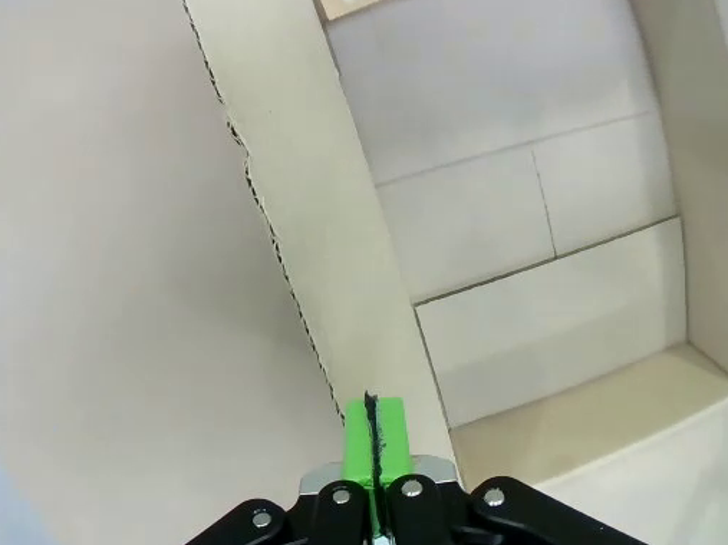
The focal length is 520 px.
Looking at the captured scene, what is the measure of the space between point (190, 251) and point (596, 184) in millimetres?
324

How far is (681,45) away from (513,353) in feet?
0.922

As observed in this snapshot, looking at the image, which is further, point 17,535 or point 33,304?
point 17,535

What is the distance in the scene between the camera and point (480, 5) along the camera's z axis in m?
0.341

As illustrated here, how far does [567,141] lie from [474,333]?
17.0 centimetres

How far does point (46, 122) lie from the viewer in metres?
0.350

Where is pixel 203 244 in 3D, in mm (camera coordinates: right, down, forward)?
(-123, -22, 386)

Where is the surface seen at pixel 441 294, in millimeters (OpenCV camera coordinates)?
(61, 17, 405)

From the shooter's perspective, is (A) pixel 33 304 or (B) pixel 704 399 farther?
(A) pixel 33 304

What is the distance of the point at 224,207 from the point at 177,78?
0.343ft

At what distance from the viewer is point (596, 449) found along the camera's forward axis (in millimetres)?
355

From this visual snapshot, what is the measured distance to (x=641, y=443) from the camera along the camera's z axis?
34.5cm

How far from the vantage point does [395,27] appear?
1.129 feet

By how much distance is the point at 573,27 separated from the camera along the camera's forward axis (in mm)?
347

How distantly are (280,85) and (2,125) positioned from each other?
1.045 feet

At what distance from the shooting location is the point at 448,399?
1.417 ft

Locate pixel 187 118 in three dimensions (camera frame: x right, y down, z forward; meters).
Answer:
(-0.129, -0.114, 0.357)

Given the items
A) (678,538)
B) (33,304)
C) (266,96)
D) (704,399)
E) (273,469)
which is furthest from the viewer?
(273,469)

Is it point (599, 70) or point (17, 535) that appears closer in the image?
point (599, 70)

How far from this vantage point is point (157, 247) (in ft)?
1.261

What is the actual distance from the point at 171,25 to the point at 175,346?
0.842 ft

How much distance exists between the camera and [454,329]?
0.412 meters

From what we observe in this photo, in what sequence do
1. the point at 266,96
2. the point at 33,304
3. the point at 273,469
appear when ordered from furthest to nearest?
the point at 273,469
the point at 33,304
the point at 266,96
